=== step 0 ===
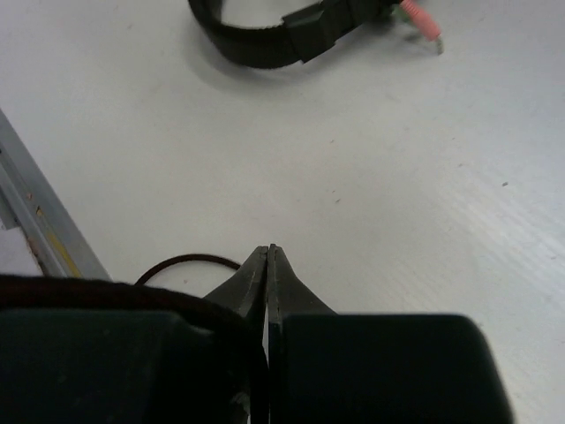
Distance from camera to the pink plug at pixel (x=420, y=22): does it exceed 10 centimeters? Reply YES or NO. YES
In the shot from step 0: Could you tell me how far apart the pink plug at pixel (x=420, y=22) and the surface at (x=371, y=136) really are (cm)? 7.4 centimeters
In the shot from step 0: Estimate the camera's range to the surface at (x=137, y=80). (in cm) 27.9 centimeters
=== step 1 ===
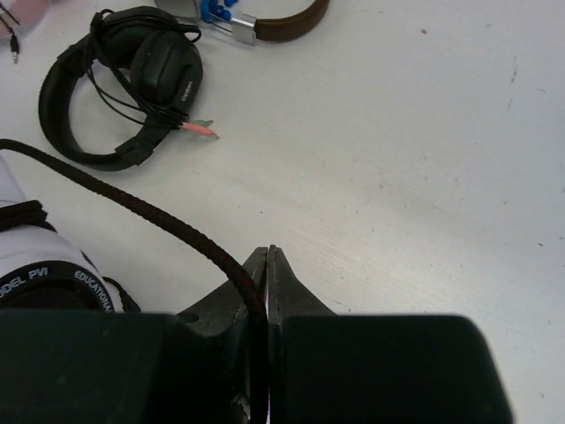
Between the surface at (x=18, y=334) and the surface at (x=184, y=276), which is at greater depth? the surface at (x=184, y=276)
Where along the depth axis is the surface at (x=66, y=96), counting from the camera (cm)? 39.0 centimeters
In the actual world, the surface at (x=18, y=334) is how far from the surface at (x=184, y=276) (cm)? 33.6 centimeters
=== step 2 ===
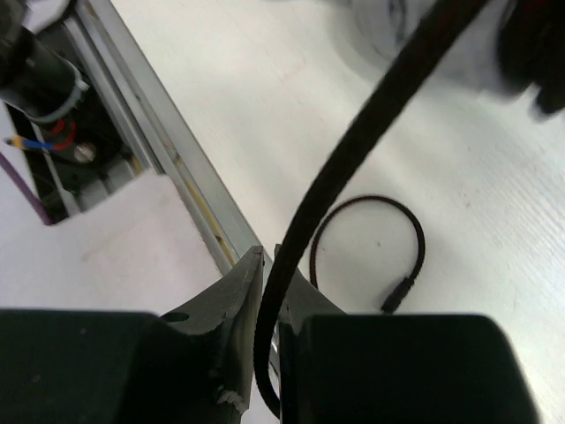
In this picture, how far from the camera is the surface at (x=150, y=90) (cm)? 33.7 centimeters
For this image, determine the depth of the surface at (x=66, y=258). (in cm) 29.7 centimeters
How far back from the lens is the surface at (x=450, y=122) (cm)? 25.1 centimeters
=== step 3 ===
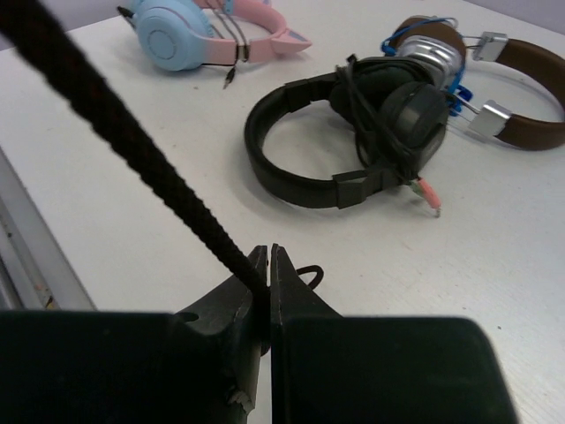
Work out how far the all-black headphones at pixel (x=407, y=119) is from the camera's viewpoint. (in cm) 27.0 centimeters
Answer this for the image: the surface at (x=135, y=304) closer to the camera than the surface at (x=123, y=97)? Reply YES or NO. YES
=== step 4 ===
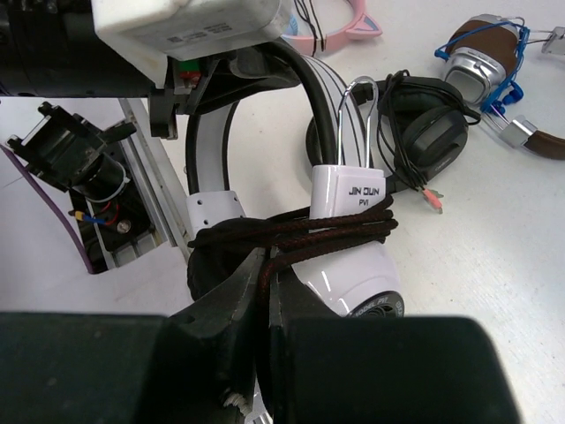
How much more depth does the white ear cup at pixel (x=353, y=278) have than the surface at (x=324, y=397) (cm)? 12.8 centimeters
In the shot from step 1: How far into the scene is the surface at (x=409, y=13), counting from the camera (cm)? 40.6 centimeters
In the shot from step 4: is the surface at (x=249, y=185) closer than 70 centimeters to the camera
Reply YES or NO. YES
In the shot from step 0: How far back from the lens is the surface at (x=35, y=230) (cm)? 25.6 centimeters
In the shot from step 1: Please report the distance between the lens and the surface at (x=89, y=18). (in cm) 43.2 centimeters
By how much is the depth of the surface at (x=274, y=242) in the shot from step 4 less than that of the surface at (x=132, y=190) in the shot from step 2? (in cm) 13.2 centimeters
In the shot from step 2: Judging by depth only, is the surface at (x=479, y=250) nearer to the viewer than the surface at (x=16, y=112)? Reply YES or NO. YES
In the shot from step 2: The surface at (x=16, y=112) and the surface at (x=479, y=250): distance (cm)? 45.4 centimeters
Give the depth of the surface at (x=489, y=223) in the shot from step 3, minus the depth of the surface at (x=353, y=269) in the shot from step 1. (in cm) -5.2 centimeters
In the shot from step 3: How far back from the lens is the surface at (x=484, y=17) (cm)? 54.6 centimeters
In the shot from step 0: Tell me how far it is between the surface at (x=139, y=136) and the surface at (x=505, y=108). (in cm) 24.4 centimeters
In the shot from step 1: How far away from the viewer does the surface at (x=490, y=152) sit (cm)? 36.4 centimeters
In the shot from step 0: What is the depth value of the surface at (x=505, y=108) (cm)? 20.3 centimeters
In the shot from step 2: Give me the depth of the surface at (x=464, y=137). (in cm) 24.6 centimeters
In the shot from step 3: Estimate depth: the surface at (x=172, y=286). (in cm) 25.6 centimeters
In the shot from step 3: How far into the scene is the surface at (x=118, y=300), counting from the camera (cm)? 24.9 centimeters
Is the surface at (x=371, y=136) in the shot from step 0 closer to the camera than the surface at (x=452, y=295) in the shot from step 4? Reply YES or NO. YES
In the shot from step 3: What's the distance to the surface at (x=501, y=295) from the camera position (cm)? 25.4 centimeters
